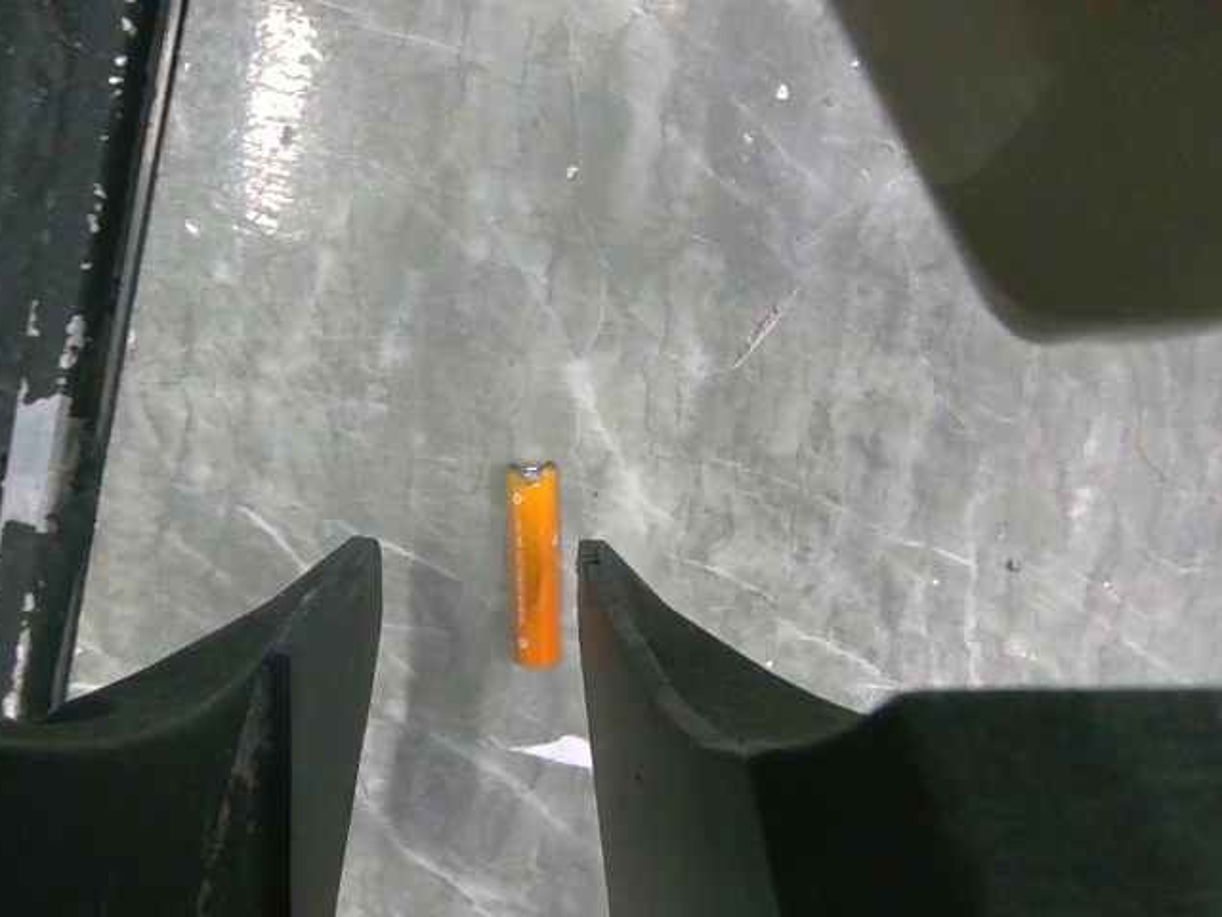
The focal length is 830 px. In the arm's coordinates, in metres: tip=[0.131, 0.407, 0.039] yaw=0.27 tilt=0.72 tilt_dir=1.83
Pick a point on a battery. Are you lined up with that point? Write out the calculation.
Battery: at (533, 478)
Spot straight below the gripper: (478, 521)
Gap right in the picture: about 0.011 m
Gap up in the picture: about 0.010 m
Picture right, in the arm's axes = (cos(yaw), sin(yaw)) = (cos(0.27), sin(0.27)) = (0.964, 0.267)
Picture up, in the arm's axes = (-sin(yaw), cos(yaw)) = (-0.267, 0.964)
Move = gap right * picture right + gap up * picture up = 0.011 * (0.964, 0.267) + 0.010 * (-0.267, 0.964) = (0.008, 0.013) m
Goal = tip + move = (0.131, 0.407) + (0.008, 0.013) = (0.139, 0.420) m
Length of the move = sqrt(0.008^2 + 0.013^2) = 0.015 m
Lined up (within 0.02 m)? 0.015 < 0.02, so yes
